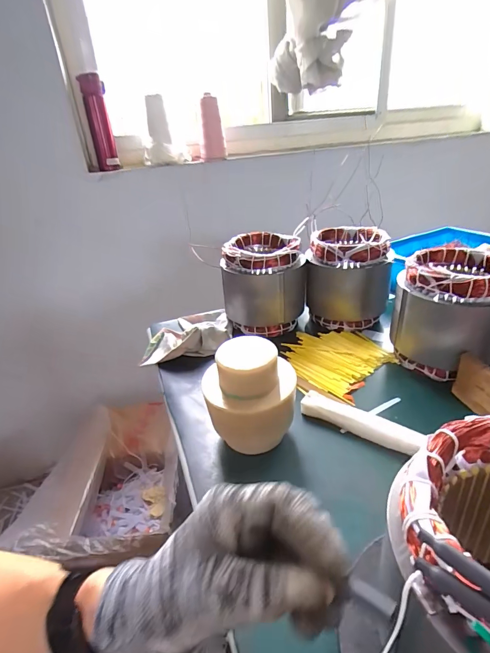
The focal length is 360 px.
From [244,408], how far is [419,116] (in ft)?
4.312

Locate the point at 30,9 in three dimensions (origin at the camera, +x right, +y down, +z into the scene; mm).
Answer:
(-475, -702, 800)

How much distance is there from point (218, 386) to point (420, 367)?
1.047 ft

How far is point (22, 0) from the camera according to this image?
79.8cm

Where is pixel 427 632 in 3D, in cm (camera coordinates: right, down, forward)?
(11.9, 20.0, 23.6)

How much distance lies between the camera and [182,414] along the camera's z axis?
0.525 metres

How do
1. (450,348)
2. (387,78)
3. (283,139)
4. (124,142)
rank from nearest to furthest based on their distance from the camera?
(450,348) → (124,142) → (283,139) → (387,78)

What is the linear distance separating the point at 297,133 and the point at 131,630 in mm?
1231

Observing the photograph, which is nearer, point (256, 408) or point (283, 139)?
point (256, 408)

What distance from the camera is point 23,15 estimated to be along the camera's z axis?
825mm

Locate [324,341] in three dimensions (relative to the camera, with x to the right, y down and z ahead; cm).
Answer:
(13.9, 2.6, 63.3)

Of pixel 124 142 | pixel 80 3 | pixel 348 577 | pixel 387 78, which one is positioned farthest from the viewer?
pixel 387 78

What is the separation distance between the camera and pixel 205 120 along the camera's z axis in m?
0.942

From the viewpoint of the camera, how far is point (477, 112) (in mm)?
1239

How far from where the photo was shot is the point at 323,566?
0.583 ft

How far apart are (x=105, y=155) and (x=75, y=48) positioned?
0.223 m

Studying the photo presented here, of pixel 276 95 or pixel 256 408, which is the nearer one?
pixel 256 408

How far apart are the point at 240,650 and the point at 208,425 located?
24.9cm

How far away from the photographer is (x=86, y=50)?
2.716 ft

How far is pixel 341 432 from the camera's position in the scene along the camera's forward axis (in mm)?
469

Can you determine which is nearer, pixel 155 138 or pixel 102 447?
pixel 155 138

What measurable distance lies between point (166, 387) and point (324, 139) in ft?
3.287

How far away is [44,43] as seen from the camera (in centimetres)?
83.4
